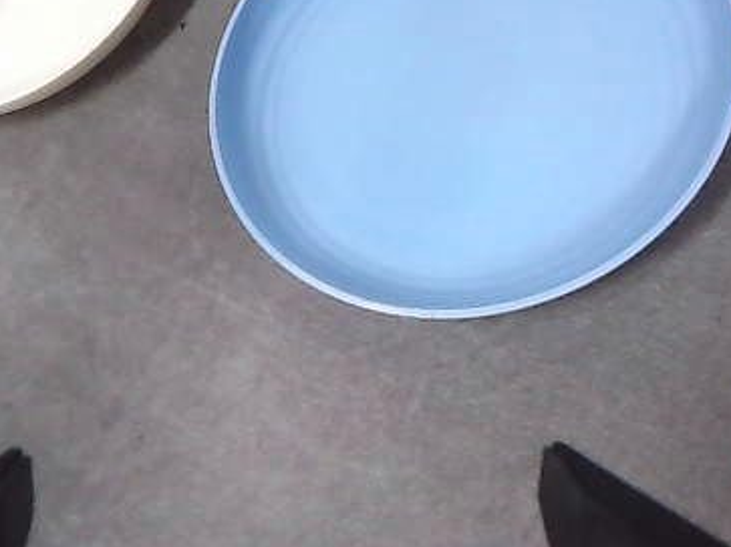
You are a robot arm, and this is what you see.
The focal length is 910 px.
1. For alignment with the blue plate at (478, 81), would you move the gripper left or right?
right
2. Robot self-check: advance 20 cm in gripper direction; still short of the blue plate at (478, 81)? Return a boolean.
true
